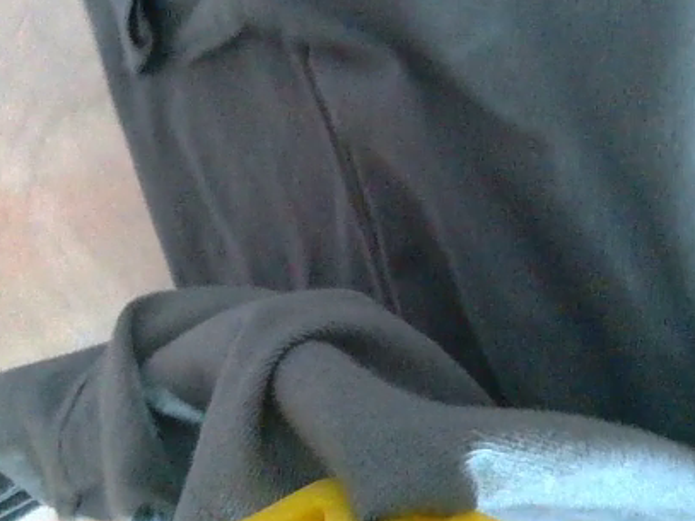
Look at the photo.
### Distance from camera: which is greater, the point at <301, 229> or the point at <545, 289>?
The point at <301, 229> lies farther out.

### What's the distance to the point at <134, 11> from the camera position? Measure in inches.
Looks like 9.7 inches.

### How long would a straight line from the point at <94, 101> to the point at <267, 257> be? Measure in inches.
Approximately 4.7 inches.

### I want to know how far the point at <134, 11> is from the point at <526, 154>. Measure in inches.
That's roughly 6.1 inches.

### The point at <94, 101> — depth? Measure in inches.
About 12.0 inches.

